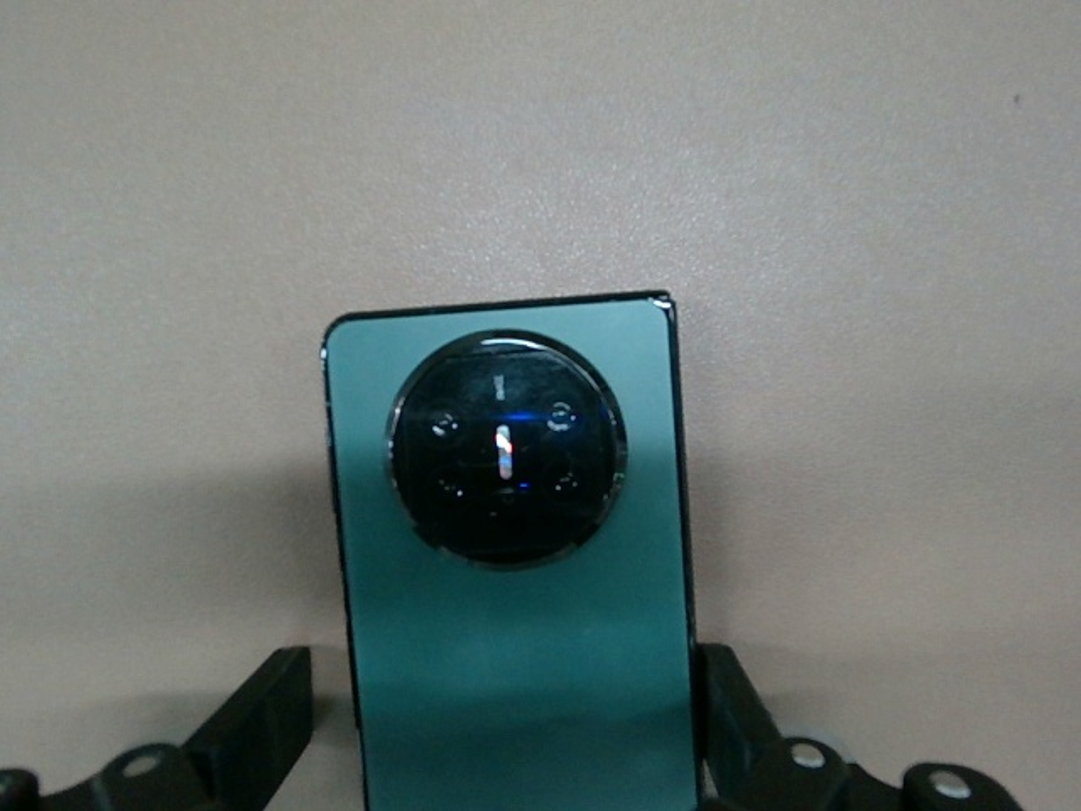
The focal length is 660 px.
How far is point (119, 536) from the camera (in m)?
0.139
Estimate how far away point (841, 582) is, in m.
0.143
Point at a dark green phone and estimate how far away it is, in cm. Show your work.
Pixel: (509, 443)
Opposite edges: (343, 571), (688, 550)
Apparent span = sqrt((688 - 343)^2 + (571 - 550)^2) = 346 px
Actual span ≈ 6.8 cm
Distance = focal length * actual span / apparent span = 660 * 6.8 / 346 = 13.0 cm
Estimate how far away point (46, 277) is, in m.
0.136
